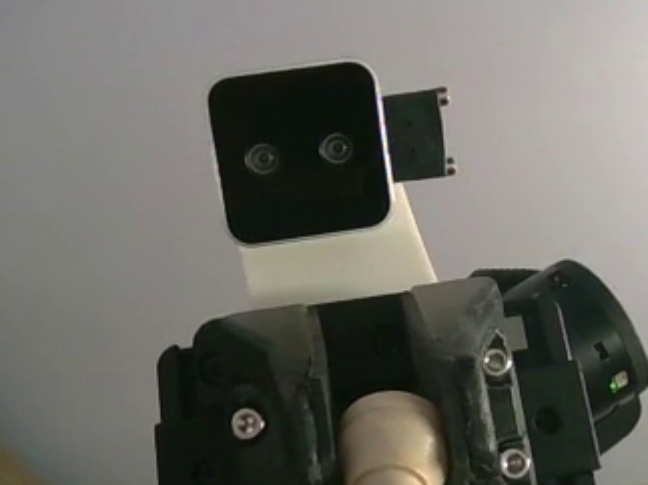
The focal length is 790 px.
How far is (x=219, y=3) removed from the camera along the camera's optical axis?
77.1cm

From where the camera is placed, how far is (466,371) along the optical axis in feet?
0.361

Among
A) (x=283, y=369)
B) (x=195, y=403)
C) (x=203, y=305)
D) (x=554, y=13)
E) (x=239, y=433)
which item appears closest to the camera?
(x=283, y=369)

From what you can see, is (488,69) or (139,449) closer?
(488,69)

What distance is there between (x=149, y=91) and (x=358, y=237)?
2.061 feet

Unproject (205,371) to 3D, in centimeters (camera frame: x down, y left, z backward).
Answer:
(3.1, 2.8, -19.2)

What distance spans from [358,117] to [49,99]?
0.679m

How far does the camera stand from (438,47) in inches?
28.92

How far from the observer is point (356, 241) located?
20.2 cm

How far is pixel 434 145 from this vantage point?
8.12 inches

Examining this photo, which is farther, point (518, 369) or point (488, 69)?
point (488, 69)

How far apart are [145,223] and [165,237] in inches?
0.97

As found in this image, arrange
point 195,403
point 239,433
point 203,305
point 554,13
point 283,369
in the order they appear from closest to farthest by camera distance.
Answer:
point 283,369 < point 239,433 < point 195,403 < point 554,13 < point 203,305

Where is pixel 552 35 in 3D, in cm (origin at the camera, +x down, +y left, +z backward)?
(-19.2, -21.2, -71.6)

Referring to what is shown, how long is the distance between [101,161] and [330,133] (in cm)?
64.0

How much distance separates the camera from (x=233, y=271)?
0.774 meters

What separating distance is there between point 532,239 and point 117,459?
0.460 m

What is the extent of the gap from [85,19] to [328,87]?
0.670 m

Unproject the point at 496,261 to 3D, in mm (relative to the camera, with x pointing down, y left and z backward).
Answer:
(18, -163, -730)

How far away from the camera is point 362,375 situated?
182 mm

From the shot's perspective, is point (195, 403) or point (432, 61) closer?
point (195, 403)

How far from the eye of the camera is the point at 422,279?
0.204 metres

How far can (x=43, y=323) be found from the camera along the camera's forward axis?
0.807 m
